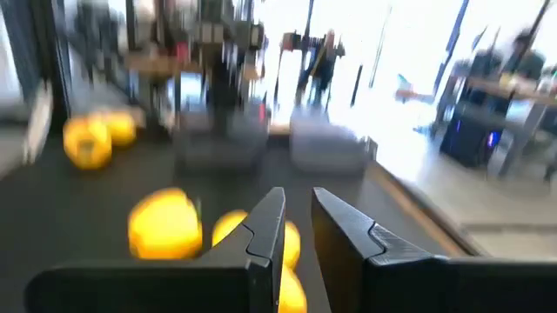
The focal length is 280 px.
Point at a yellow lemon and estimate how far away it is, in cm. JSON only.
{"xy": [165, 234], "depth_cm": 32.1}
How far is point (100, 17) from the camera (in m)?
1.688
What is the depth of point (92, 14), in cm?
165.1
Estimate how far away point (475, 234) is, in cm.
188.4
